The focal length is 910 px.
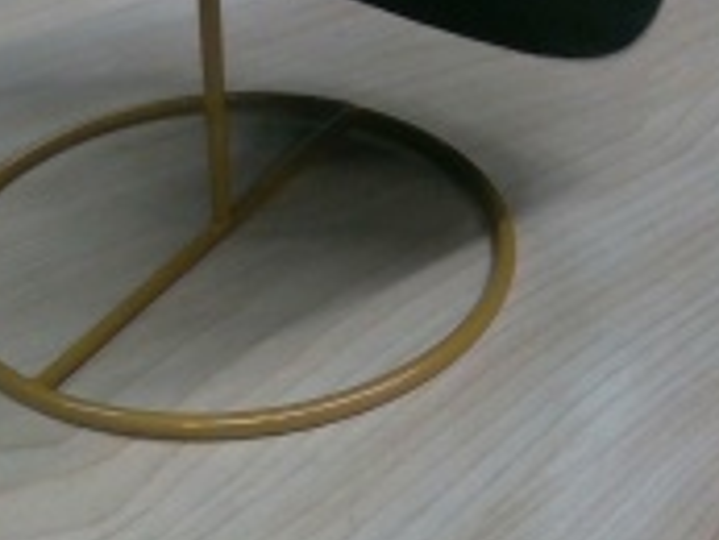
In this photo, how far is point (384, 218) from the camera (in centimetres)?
26.4

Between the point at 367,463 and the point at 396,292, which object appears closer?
the point at 367,463

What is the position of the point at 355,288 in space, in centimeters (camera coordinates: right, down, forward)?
(-0.2, 0.5, 23.7)

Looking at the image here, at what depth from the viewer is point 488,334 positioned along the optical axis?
22.4 centimetres

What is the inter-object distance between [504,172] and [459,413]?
0.353 ft

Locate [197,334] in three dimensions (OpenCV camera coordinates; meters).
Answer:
(-0.040, 0.016, 0.221)

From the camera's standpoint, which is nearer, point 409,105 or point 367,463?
point 367,463

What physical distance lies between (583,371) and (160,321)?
104mm

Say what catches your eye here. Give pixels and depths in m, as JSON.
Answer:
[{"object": "thin gold stand", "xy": [222, 263], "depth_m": 0.245}]

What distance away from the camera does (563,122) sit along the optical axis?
0.314m

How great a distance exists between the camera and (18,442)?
19.1 cm

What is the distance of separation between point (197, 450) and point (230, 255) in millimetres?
72

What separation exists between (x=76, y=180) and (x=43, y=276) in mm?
49

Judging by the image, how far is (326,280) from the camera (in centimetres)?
24.0

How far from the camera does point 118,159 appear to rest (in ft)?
0.950

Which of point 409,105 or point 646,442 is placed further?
point 409,105

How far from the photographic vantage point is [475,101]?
32.5cm

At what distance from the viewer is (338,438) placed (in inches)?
7.68
